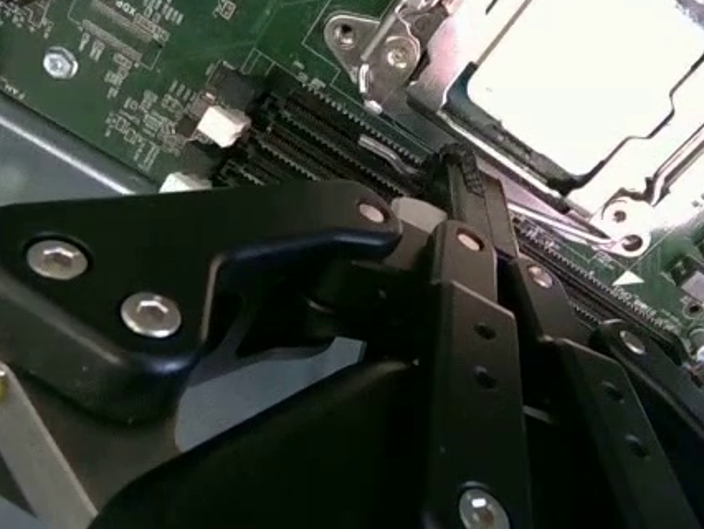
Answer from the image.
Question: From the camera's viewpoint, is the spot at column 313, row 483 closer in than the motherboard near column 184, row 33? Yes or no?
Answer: yes

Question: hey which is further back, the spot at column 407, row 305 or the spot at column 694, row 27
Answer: the spot at column 694, row 27

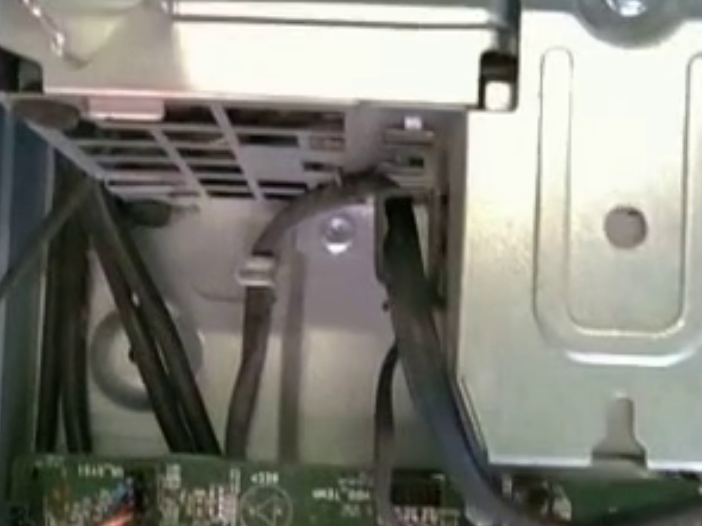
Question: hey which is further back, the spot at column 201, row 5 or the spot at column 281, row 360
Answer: the spot at column 281, row 360

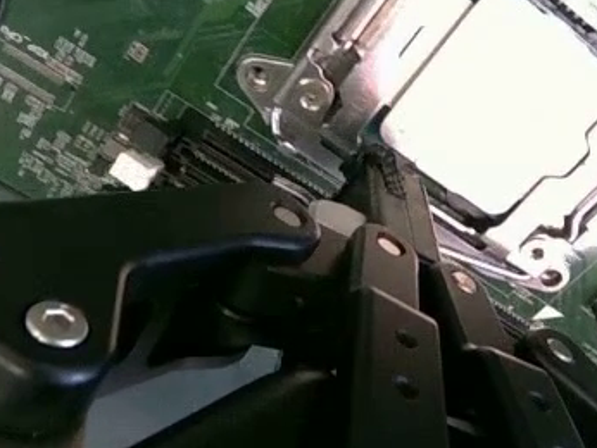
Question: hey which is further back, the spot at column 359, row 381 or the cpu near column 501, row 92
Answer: the cpu near column 501, row 92

